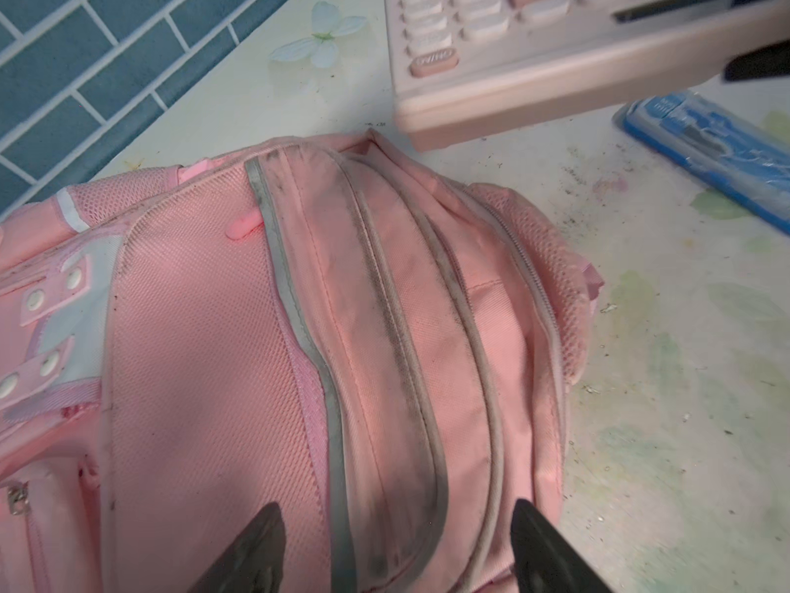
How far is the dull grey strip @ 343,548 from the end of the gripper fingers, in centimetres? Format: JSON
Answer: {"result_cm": 4.1}
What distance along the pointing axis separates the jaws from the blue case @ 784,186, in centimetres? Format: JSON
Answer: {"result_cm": 19.3}
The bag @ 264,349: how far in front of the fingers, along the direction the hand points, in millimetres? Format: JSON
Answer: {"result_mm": 74}
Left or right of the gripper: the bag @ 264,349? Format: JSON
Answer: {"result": "left"}
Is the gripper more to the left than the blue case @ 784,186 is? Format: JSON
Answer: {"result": true}
